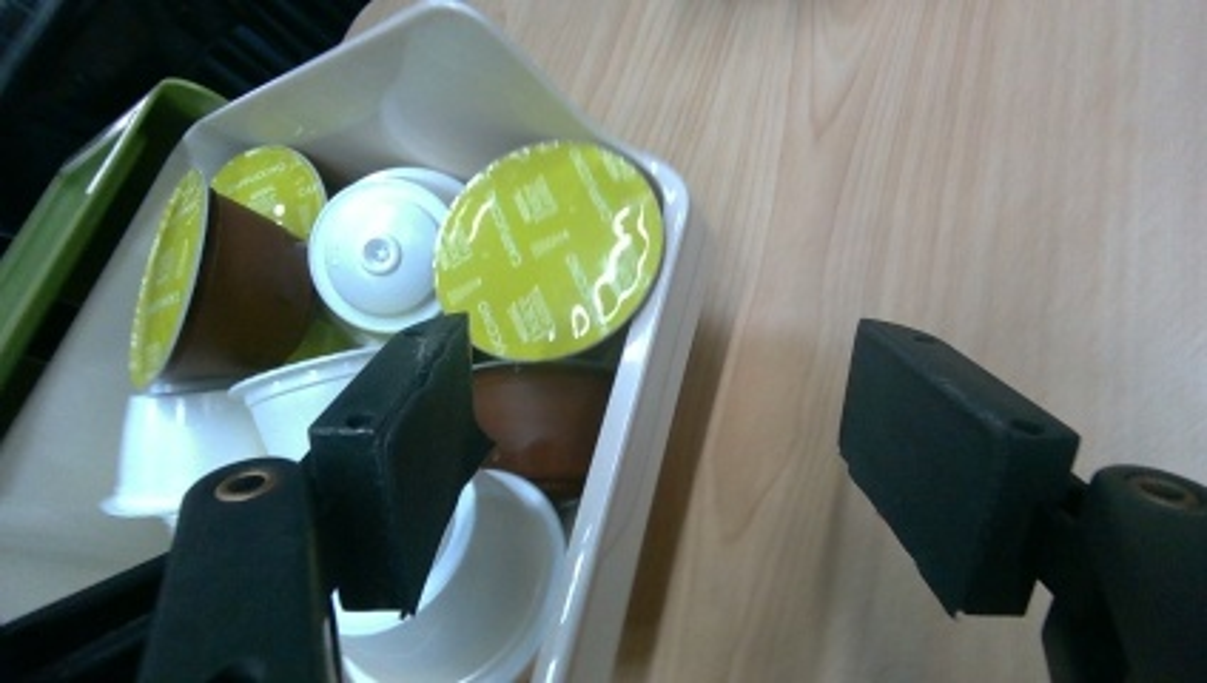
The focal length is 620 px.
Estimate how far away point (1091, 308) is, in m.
0.134
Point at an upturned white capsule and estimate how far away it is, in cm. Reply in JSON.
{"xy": [476, 590], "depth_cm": 11.2}
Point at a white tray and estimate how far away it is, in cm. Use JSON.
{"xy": [670, 286], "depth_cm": 13.2}
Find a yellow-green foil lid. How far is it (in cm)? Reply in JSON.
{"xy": [550, 268], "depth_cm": 13.5}
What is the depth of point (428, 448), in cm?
8.2
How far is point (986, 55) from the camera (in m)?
0.173
